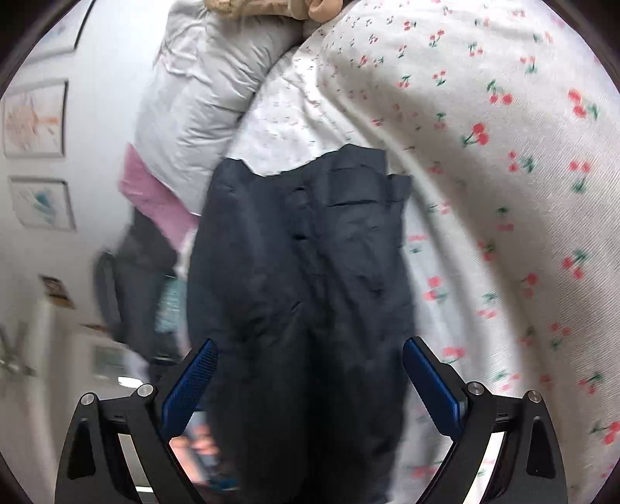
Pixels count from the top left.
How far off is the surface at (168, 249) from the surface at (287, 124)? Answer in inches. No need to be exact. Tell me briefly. Looks like 48 inches.
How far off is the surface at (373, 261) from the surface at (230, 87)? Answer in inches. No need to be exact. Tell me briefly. Looks like 28 inches.
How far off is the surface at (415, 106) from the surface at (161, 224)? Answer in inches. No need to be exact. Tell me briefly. Looks like 51 inches.
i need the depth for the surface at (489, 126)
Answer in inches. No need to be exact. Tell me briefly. Looks like 3 inches.
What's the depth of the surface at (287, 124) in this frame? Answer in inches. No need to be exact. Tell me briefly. Roughly 13 inches from the viewpoint.
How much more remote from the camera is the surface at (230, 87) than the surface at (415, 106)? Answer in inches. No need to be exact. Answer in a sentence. It's 16 inches farther away.
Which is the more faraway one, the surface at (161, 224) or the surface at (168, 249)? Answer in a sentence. My answer is the surface at (168, 249).
